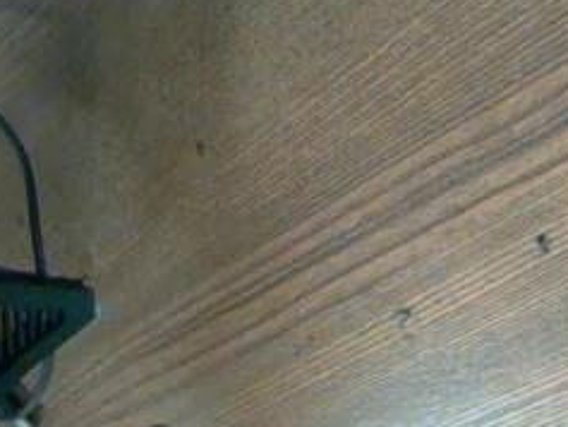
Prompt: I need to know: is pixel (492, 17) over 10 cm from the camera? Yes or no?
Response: Yes.

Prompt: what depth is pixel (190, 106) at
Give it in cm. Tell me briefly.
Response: The z-distance from the camera to pixel (190, 106) is 33.2 cm.

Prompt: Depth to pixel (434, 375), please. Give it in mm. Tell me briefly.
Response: The camera sees pixel (434, 375) at a depth of 305 mm.

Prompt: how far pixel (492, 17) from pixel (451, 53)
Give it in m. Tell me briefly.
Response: distance from pixel (492, 17) to pixel (451, 53) is roughly 0.019 m

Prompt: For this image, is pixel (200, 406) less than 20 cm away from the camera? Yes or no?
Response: No.

